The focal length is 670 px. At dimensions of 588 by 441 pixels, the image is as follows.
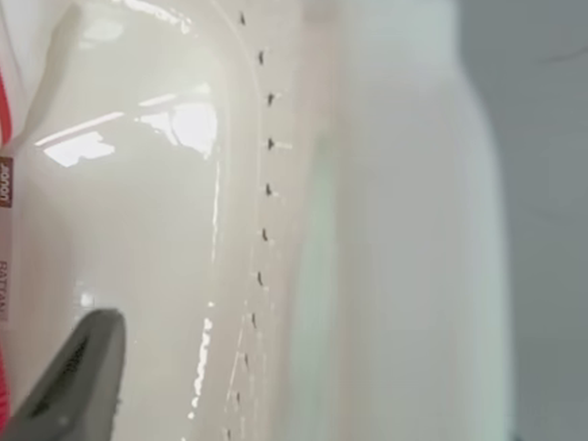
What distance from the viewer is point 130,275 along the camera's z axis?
224 millimetres

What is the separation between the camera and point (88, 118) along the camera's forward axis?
0.722 ft

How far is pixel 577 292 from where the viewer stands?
0.21 metres

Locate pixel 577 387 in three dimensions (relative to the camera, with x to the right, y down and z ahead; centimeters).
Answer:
(8.8, 5.2, 21.3)

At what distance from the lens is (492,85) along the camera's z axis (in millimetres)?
205

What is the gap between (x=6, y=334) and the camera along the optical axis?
222 mm

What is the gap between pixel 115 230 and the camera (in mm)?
223

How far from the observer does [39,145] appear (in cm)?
22.1

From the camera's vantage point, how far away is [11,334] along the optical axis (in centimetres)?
22.2

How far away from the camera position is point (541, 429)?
0.21 metres
